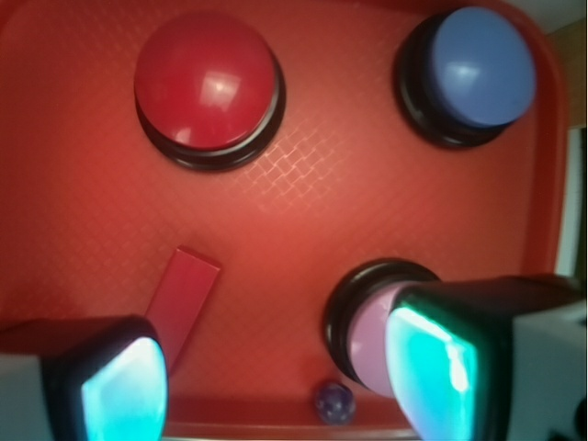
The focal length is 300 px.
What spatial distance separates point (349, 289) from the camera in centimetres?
18.2

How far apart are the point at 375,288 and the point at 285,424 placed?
0.108m

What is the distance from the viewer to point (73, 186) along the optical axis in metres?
0.179

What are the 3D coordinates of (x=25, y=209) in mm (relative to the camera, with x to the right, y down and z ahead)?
(-159, -9, 178)

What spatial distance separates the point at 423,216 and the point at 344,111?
8.4cm

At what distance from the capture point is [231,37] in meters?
0.145

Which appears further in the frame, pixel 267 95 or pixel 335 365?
pixel 335 365

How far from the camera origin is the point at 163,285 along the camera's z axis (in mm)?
174

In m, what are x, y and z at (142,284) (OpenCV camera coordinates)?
(-0.085, 0.037, 0.186)

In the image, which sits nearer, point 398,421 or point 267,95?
point 267,95

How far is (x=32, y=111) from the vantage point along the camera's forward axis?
17.4 centimetres

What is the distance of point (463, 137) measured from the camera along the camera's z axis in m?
0.175

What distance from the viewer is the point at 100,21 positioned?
0.172 m

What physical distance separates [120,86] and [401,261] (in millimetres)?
202

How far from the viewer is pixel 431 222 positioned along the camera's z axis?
0.196m

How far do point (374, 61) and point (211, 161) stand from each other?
4.65 inches

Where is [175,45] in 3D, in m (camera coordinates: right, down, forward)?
(-0.051, -0.087, 0.143)

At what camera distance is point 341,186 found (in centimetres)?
18.9

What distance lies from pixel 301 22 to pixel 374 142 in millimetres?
86
